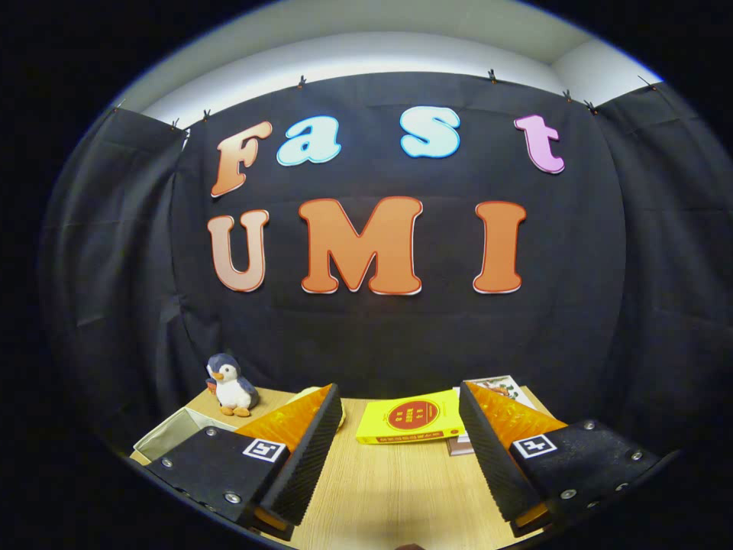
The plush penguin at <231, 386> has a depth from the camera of 60.3cm.
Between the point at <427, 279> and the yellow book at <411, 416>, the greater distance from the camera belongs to the point at <427, 279>.
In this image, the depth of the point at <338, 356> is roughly 80.7cm.
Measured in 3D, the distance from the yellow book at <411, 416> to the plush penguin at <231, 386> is 52.6cm.
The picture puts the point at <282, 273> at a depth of 83.0cm.
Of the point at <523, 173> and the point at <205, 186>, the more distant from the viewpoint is the point at <205, 186>.
